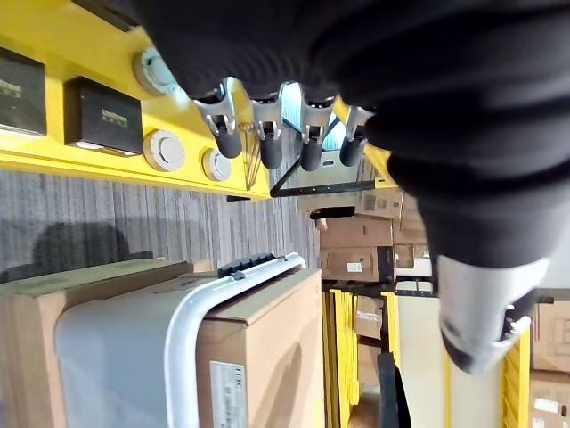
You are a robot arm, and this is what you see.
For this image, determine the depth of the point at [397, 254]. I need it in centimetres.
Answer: 143.5 cm
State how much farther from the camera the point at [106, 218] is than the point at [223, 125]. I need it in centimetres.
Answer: 42.7 cm
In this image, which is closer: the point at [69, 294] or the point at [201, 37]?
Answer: the point at [201, 37]
